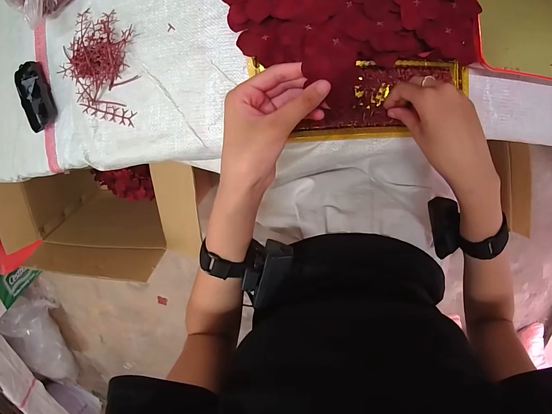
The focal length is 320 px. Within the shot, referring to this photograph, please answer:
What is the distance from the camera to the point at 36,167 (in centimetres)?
42.7

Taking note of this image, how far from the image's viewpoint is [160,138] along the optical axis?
1.257ft

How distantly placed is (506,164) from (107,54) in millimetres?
830

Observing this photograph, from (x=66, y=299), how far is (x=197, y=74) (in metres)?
1.712

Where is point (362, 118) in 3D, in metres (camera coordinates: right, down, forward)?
(0.096, -0.100, 0.345)

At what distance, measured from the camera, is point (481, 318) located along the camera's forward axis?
31.3 centimetres

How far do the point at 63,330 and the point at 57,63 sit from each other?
171.0cm

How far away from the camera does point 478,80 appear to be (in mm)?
316

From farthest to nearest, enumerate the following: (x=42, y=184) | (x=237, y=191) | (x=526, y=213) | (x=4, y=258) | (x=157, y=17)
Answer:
(x=42, y=184), (x=4, y=258), (x=526, y=213), (x=157, y=17), (x=237, y=191)

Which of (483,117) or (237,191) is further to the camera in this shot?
(483,117)

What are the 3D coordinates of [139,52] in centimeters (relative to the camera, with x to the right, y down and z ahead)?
(-17.4, -19.6, 34.8)

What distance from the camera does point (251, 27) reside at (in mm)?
277

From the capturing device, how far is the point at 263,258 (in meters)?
0.307

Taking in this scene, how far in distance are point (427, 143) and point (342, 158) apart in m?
0.124

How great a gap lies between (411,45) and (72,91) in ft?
1.416

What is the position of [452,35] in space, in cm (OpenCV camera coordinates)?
(16.9, -17.0, 24.7)

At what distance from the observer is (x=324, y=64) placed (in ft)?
0.817

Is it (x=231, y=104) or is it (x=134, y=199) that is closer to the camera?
(x=231, y=104)

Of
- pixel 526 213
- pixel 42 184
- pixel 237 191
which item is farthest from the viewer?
pixel 42 184

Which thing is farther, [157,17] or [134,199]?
[134,199]

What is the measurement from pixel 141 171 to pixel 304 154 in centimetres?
73.3

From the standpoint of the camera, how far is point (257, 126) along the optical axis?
10.09 inches

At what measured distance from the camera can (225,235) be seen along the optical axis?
29.2 cm
